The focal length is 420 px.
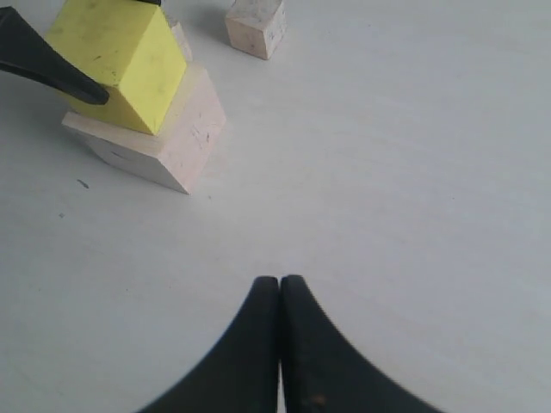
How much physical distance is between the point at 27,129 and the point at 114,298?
0.627ft

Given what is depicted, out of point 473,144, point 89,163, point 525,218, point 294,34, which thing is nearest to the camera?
point 525,218

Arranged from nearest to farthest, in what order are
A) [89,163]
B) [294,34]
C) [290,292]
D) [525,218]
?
1. [290,292]
2. [525,218]
3. [89,163]
4. [294,34]

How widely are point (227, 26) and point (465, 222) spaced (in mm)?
264

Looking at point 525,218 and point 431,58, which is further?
point 431,58

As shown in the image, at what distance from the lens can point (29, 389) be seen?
1.062 ft

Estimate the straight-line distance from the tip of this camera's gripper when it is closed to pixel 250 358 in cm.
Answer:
4.6

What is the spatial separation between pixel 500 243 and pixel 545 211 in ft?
0.146

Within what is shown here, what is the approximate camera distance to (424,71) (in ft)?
1.260

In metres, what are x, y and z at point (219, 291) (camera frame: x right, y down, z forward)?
(-0.044, 0.079, 0.334)

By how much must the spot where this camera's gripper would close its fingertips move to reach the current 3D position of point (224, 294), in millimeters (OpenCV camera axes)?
(-41, 48, 213)

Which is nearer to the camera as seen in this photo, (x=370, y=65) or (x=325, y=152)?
(x=325, y=152)

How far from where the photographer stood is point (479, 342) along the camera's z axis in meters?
0.303

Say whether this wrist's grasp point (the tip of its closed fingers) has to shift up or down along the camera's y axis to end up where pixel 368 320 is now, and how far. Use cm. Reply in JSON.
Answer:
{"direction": "down", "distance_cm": 6.2}

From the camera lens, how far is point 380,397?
0.203 feet

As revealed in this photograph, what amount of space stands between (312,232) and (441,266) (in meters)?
0.101

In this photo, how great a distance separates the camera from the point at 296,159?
0.367 m

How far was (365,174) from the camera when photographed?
356 mm

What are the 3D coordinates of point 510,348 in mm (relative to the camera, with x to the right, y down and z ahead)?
(166, 110, 300)

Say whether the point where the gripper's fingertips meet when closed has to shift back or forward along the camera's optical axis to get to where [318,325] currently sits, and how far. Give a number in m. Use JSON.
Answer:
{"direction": "back", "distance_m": 0.034}

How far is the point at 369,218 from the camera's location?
34.2 centimetres

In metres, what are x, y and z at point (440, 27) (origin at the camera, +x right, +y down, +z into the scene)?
(0.155, -0.153, 0.399)

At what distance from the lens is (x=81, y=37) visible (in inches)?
9.96

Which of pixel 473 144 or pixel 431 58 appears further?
pixel 431 58

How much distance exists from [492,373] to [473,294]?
0.176ft

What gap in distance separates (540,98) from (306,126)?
19.8 cm

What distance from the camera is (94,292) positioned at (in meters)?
0.345
